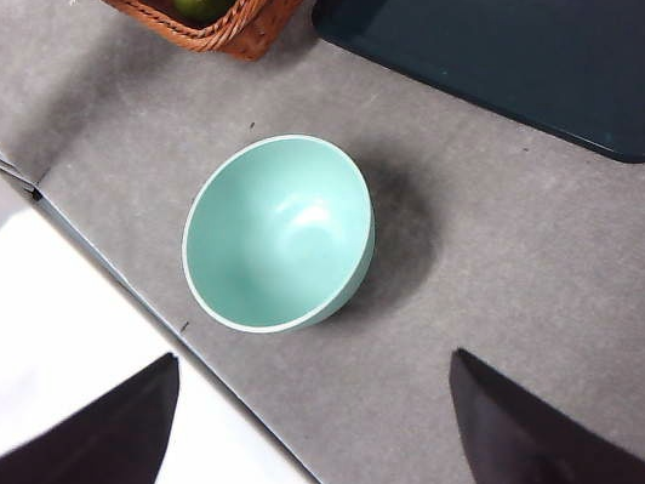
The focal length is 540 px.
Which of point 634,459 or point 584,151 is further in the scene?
point 584,151

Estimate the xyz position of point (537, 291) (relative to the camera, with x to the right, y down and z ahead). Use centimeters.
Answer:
(11.6, 2.7, 29.9)

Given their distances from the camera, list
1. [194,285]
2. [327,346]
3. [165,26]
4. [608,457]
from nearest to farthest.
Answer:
1. [608,457]
2. [194,285]
3. [327,346]
4. [165,26]

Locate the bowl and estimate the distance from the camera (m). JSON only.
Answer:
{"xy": [280, 233], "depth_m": 0.365}

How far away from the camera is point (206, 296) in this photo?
30.8 centimetres

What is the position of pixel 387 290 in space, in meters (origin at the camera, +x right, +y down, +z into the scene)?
(0.039, 0.029, 0.332)

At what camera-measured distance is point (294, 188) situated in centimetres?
35.7

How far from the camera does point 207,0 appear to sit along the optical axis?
427mm

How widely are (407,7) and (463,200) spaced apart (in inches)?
6.12

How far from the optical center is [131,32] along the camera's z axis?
0.51 meters

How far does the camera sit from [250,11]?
0.37 meters

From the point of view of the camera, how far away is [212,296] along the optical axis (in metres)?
0.31

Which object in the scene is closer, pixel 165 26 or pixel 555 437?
pixel 555 437

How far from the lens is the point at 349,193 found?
32.8 centimetres

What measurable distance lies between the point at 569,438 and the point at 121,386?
0.255 ft

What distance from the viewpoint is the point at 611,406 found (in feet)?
0.88

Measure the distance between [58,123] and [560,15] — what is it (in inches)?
16.79

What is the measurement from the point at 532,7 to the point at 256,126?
20.4 cm
